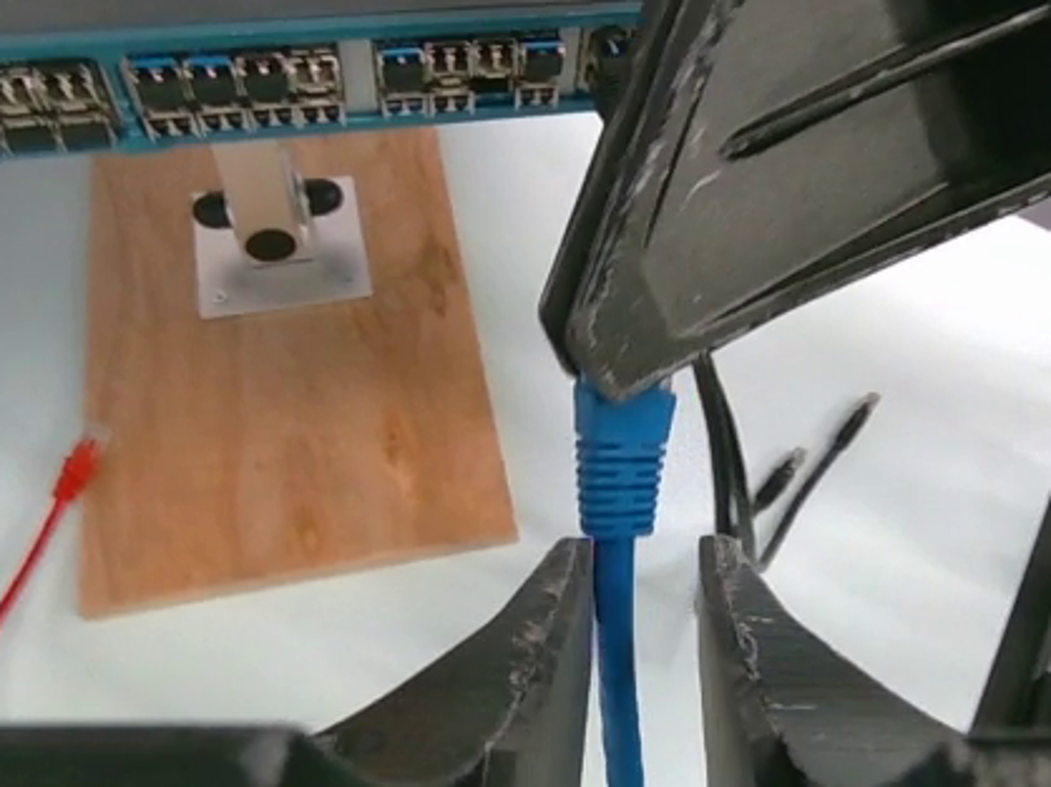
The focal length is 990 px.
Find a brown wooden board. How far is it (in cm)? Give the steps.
Pixel: (308, 441)
Opposite edges: (86, 388), (473, 321)
Apparent size = √((473 - 86)² + (388 - 321)²) = 393 px
Actual size ≈ 21.8 cm
Distance = focal length · actual size / apparent size = 990 · 21.8 / 393 = 54.9 cm
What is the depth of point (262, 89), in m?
0.288
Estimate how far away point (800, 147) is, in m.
0.144
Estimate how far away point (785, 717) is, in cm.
8.3
